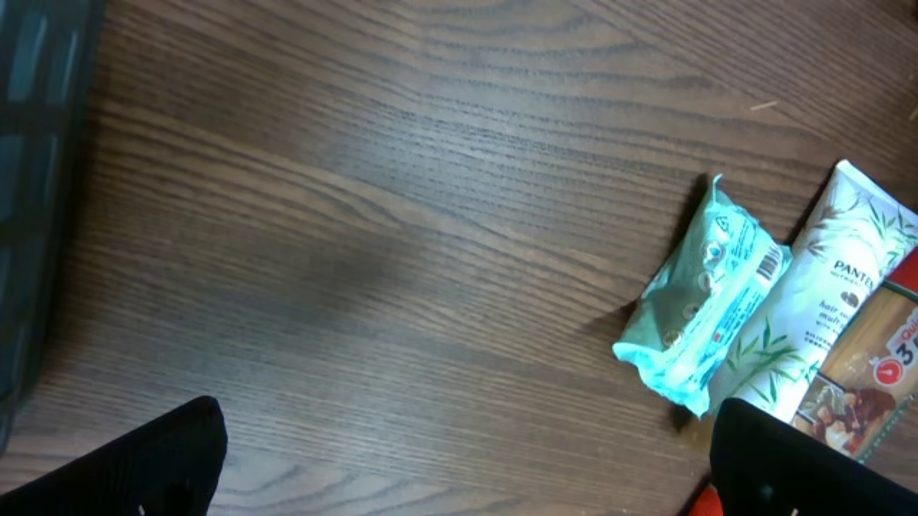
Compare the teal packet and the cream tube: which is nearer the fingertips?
teal packet
